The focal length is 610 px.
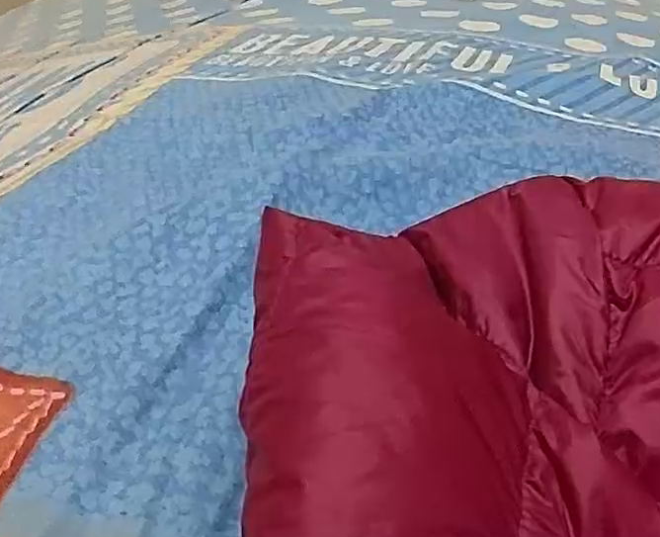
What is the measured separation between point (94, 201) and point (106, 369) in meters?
0.090

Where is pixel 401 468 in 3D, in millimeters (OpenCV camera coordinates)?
(10, 27, 81)

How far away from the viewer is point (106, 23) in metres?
0.520

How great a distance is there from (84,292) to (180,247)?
0.032m

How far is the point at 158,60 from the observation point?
356 mm

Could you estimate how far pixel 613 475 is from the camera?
0.092m

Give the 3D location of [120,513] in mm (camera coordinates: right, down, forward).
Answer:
(-44, 49, 114)

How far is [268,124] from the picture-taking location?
249 mm

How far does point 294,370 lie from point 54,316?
10.5 cm

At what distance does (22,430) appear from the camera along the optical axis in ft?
0.438

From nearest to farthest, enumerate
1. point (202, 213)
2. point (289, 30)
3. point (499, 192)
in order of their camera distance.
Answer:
point (499, 192) < point (202, 213) < point (289, 30)

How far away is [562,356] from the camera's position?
0.105 m

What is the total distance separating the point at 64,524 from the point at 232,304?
0.072m

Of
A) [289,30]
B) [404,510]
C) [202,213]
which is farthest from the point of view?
[289,30]

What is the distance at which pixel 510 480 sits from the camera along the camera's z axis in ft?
0.296

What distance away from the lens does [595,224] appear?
12.7cm

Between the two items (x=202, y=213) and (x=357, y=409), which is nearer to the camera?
(x=357, y=409)

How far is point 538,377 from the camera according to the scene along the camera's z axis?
10.6 cm

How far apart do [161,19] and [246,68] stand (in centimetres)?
21.9

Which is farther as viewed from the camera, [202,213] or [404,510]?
[202,213]

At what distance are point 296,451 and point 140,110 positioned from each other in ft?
0.803

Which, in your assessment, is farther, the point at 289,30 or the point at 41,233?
the point at 289,30

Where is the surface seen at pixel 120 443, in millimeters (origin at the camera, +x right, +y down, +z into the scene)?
(-48, 38, 128)
